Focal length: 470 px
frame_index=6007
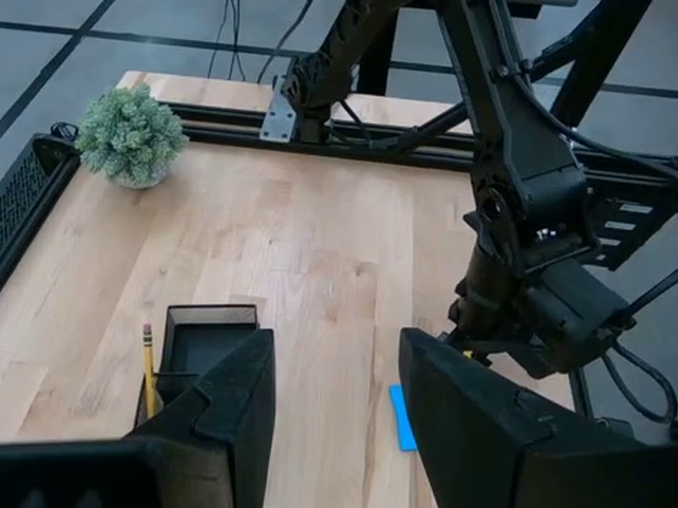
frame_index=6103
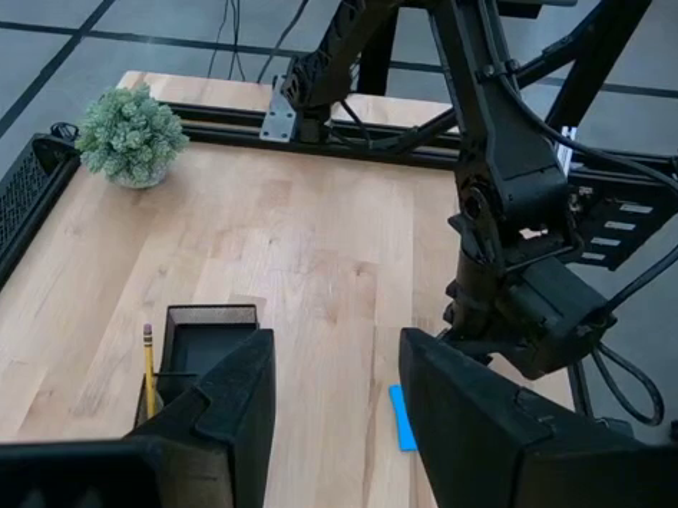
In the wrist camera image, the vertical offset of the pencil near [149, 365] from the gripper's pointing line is 185 mm down.
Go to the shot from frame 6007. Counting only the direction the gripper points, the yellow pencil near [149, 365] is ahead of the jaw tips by 282 mm.
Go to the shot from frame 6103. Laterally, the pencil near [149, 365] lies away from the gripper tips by 149 mm to the left.
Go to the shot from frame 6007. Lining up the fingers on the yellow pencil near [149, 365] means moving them 150 mm to the left and 185 mm down.
